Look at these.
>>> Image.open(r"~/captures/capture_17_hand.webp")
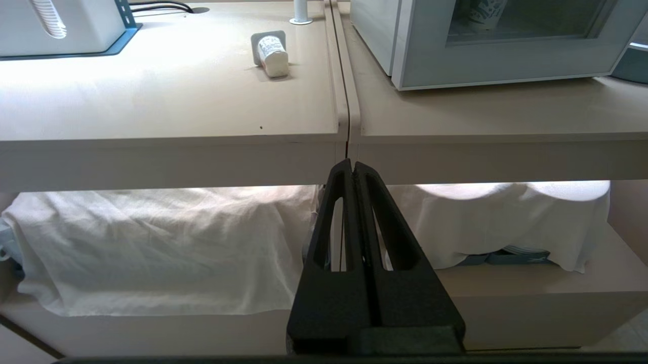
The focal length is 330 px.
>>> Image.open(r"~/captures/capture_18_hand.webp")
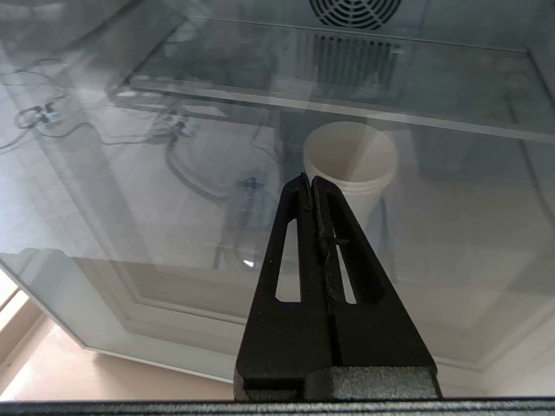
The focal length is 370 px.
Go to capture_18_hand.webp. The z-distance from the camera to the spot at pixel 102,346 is 34.2cm.
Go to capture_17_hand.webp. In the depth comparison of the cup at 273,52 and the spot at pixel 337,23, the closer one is the cup at 273,52.
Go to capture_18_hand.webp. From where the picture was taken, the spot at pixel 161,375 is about 33.1cm away.
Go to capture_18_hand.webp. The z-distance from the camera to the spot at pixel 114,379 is 32.9cm.
